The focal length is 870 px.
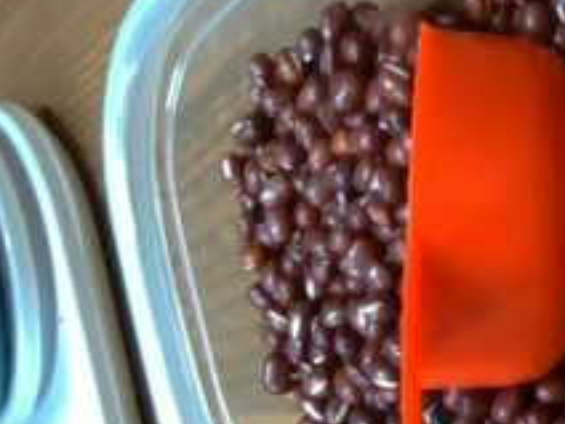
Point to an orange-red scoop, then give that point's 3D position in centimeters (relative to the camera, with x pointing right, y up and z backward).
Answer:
(499,196), at (3.1, 0.2, -11.9)

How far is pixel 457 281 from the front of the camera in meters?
0.118

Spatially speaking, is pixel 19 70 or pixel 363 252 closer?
pixel 363 252

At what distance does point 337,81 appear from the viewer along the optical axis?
0.510 ft

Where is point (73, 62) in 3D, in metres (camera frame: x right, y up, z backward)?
(-0.086, 0.063, -0.395)

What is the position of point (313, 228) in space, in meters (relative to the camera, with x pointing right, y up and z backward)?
(0.006, -0.003, -0.161)

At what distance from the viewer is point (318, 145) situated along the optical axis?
16.0cm

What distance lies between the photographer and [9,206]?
0.372 metres

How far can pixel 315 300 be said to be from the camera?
16.0cm

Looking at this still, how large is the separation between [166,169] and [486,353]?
85mm

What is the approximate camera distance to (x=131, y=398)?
0.371 metres

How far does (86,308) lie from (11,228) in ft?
0.139

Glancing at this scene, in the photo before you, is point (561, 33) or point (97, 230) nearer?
point (561, 33)

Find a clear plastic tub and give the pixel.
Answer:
(171, 206)

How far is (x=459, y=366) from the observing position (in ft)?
0.401

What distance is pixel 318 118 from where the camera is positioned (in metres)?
0.161

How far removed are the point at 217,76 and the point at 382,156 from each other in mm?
43

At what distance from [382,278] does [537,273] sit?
0.107 feet
